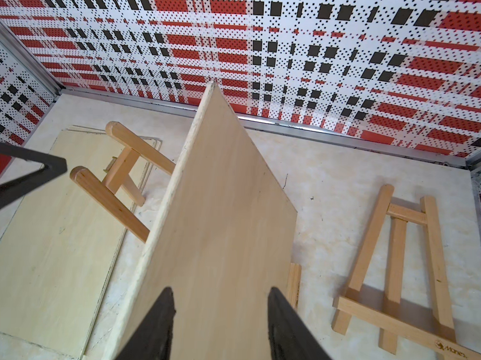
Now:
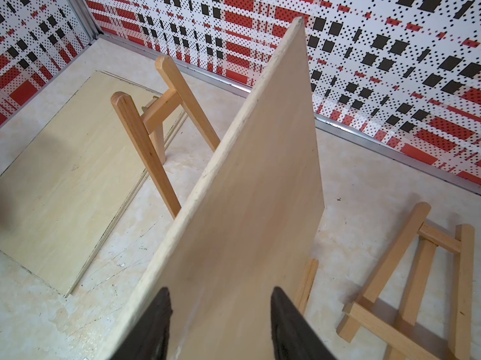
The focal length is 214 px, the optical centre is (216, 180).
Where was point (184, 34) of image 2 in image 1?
[141, 74]
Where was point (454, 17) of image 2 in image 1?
[367, 21]
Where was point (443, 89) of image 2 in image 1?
[379, 79]
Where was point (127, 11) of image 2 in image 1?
[82, 64]
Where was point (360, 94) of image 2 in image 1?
[311, 96]
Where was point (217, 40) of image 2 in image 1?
[172, 74]
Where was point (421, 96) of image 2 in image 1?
[363, 88]
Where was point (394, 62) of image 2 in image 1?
[331, 64]
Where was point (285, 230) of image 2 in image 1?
[251, 254]
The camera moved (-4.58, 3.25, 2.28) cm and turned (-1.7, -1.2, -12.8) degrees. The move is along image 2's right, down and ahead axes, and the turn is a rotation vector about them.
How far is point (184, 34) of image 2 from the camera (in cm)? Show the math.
Match in image 1: (141, 74)
Lens distortion: small, but non-square pixels can throw off triangulation
Estimated depth ≈ 58.5 cm
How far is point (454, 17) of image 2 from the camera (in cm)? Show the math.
Match in image 1: (367, 21)
Lens distortion: small, but non-square pixels can throw off triangulation
Estimated depth ≈ 31.0 cm
